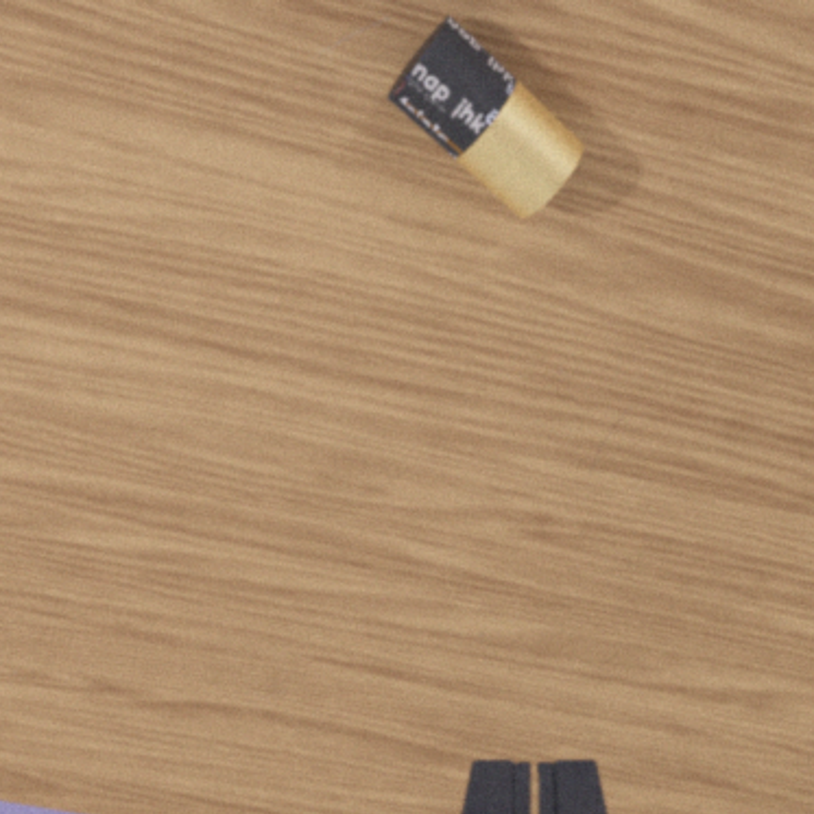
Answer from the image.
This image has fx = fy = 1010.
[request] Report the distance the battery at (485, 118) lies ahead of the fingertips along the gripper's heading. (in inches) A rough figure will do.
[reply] 10 inches
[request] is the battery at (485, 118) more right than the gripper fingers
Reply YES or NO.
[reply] NO
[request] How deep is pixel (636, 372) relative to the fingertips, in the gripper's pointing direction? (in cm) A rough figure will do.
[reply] 29 centimetres
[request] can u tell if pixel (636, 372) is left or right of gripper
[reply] right
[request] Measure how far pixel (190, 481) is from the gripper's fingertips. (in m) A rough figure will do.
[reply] 0.38 metres
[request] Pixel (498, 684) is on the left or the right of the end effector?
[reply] left
